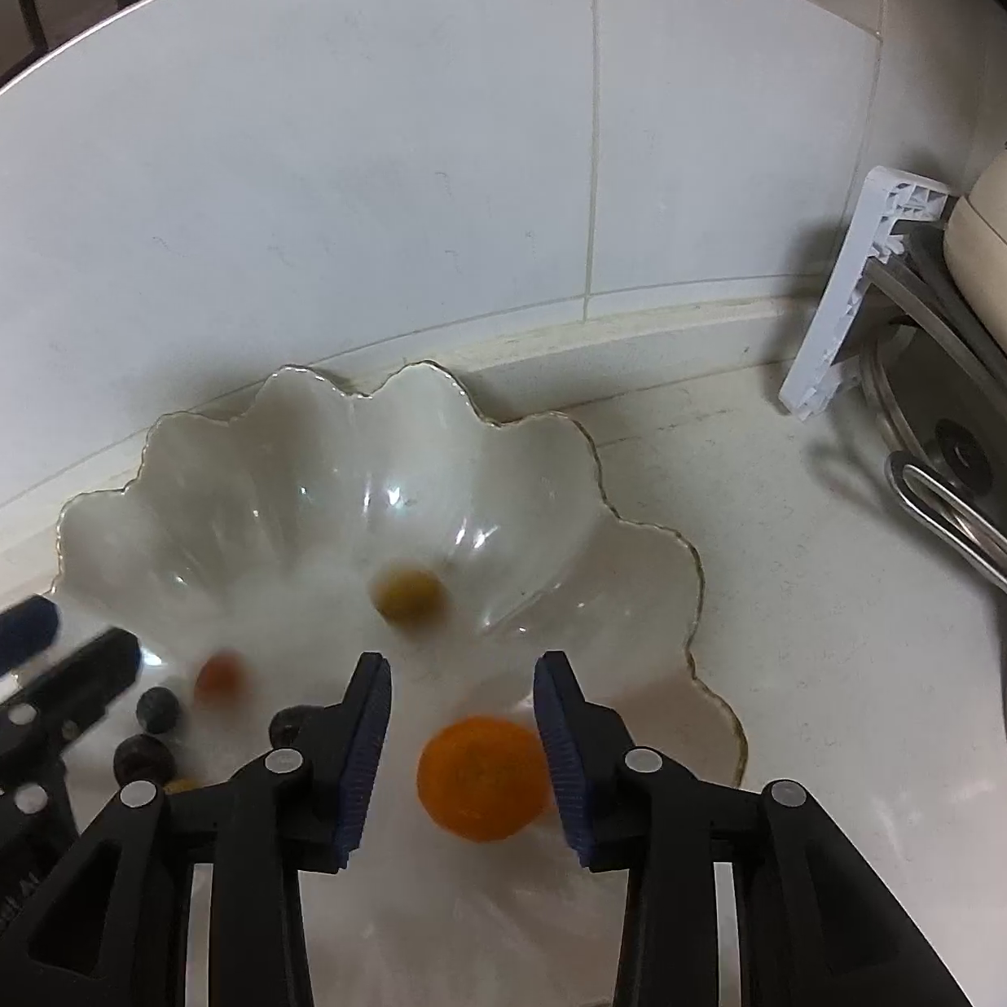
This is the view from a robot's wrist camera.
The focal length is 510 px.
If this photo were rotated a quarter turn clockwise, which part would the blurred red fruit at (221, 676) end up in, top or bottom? top
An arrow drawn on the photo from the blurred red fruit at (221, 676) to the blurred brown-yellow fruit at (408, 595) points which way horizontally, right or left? right
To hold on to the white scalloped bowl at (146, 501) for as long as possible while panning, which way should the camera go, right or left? left
